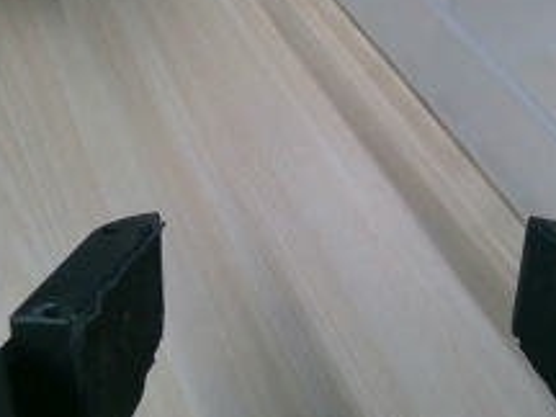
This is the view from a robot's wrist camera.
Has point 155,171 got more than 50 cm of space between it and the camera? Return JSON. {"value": false}
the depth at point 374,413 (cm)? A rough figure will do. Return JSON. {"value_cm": 16}
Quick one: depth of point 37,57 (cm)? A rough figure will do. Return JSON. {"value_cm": 23}
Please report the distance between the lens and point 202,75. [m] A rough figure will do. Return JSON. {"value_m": 0.23}
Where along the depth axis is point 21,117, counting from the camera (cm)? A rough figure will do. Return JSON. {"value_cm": 22}
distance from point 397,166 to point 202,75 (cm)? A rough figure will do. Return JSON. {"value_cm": 9}
